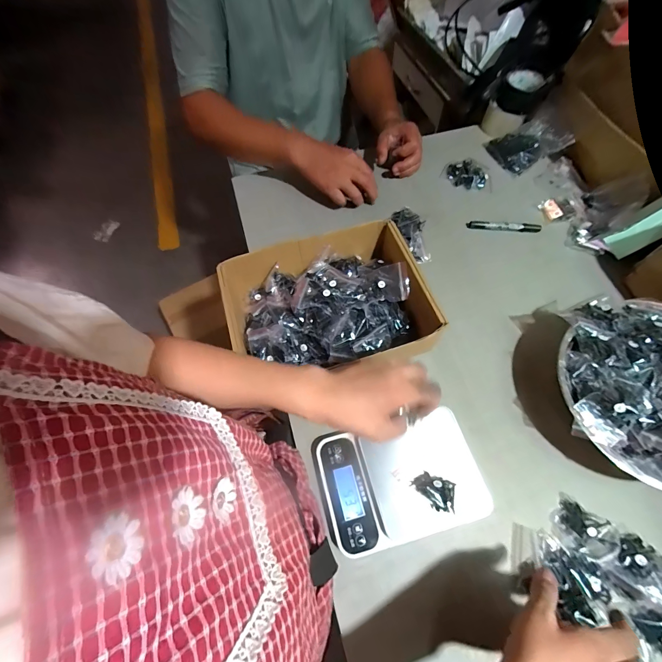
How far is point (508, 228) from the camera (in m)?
0.62
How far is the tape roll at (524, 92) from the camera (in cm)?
70.6
